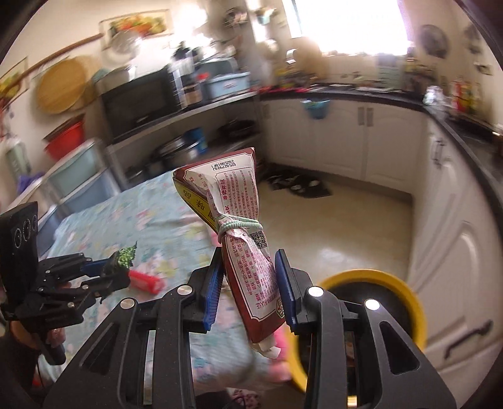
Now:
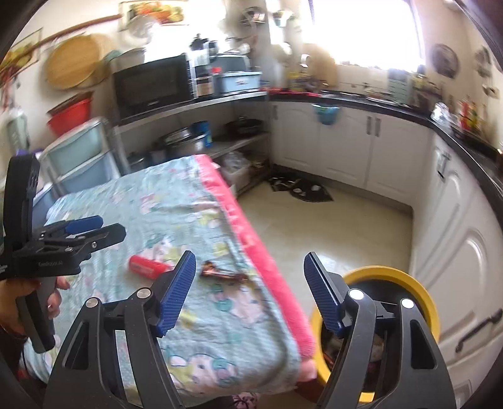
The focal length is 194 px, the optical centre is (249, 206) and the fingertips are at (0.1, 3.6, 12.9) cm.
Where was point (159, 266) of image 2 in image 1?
[151, 279]
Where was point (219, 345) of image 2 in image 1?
[199, 347]
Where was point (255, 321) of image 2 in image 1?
[230, 327]
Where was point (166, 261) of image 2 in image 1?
[158, 274]
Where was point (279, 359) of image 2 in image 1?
[249, 361]
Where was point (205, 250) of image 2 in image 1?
[190, 263]
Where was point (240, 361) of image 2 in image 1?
[216, 361]
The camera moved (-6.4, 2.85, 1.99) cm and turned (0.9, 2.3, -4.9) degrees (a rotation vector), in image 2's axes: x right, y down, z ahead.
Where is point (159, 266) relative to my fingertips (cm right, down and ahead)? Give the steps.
Match in image 1: (151, 279)
Lens distortion: too large to triangulate
Estimated depth: about 29.3 cm
Right of the camera: about -15.4 cm
Down from the camera: about 10.4 cm
Offset = (right, down, depth) - fingertips = (-15.4, 10.4, 29.3) - (0.1, 3.6, 12.9) = (-15.5, 6.8, 16.4) cm
Is that point where the fingertips would close? no
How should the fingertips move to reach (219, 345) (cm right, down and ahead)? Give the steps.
Match in image 1: (199, 347)
Lens distortion: too large to triangulate
Estimated depth: about 20.6 cm
Right of the camera: about -4.0 cm
Down from the camera: about 18.5 cm
Offset = (right, down, depth) - fingertips = (-4.0, 18.5, 20.6) - (0.1, 3.6, 12.9) = (-4.1, 14.9, 7.7) cm
Is that point where the fingertips would close? no
